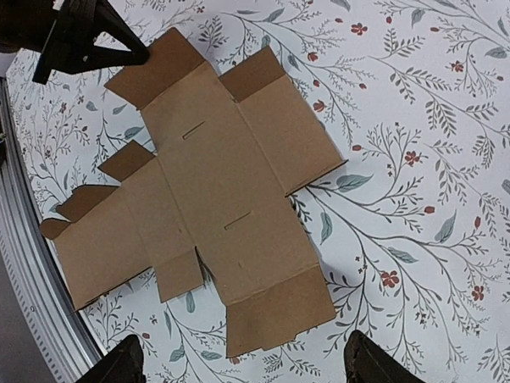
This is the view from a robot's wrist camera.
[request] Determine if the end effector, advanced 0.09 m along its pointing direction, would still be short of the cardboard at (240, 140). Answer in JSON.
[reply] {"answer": true}
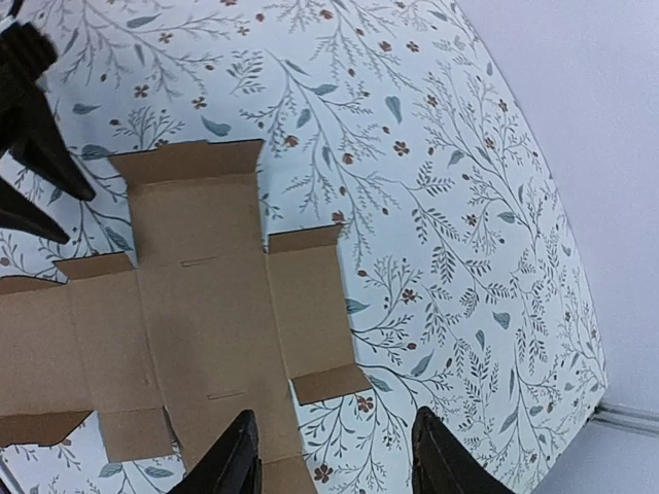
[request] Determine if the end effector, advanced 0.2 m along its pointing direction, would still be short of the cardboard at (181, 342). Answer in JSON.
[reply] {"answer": false}
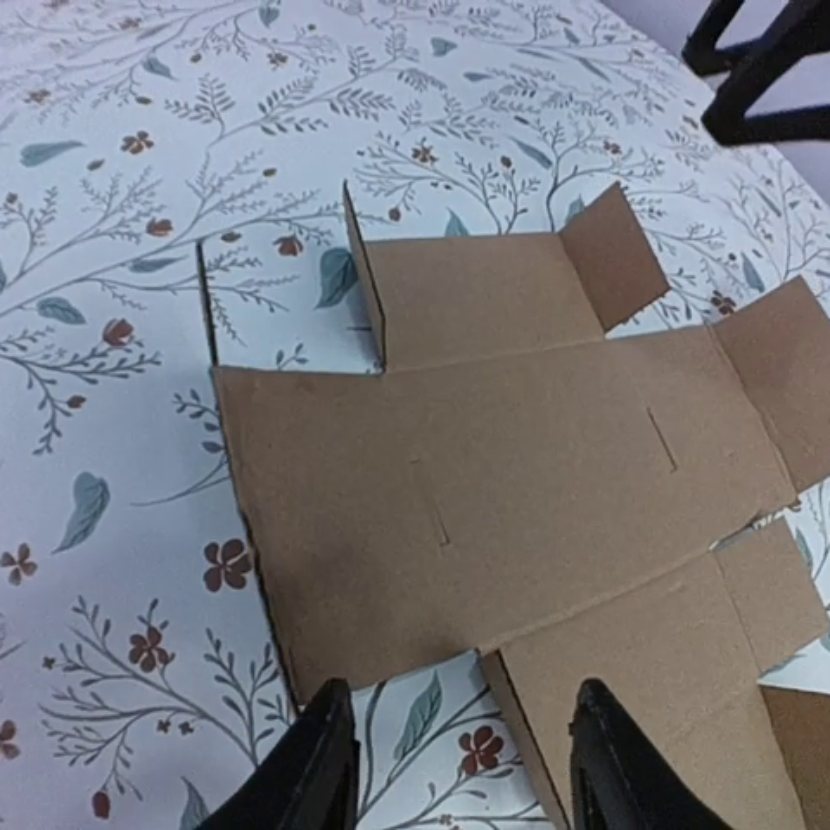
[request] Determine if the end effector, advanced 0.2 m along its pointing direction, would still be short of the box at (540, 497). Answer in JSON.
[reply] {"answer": false}
